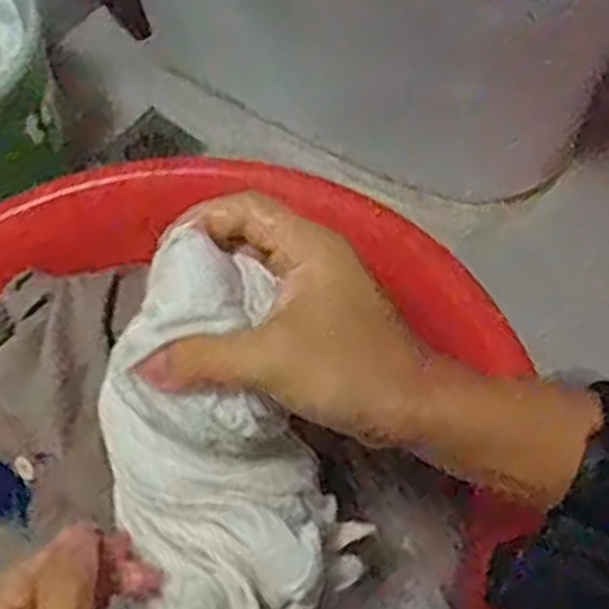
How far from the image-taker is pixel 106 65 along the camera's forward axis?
4.106 ft

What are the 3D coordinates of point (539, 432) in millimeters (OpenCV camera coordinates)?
(95, 52, 364)

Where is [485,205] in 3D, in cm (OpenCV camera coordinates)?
(22.3, -12.2, 112.4)

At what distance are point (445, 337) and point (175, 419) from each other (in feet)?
0.90

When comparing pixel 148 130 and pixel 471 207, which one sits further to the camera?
pixel 148 130

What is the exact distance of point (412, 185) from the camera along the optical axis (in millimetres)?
1153

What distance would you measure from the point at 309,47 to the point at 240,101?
0.505ft

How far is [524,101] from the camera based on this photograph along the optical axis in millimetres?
1018

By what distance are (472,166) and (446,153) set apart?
35 mm

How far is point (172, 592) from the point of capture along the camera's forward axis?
41.8cm

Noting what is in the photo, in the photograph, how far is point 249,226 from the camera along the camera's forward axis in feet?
1.27

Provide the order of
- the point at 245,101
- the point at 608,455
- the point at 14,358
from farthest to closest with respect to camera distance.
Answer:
the point at 245,101
the point at 14,358
the point at 608,455

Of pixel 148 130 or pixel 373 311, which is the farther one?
pixel 148 130

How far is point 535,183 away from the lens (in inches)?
42.59

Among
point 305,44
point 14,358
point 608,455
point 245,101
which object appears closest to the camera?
point 608,455

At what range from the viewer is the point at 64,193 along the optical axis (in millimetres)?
664

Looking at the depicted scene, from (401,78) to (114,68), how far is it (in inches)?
16.35

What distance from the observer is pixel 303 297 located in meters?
0.37

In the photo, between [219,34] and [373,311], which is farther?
[219,34]

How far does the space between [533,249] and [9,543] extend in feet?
2.35

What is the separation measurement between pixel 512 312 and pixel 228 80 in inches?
18.63

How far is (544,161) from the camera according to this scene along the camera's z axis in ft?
3.48

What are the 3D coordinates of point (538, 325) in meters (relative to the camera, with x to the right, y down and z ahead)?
(0.306, 0.028, 1.183)
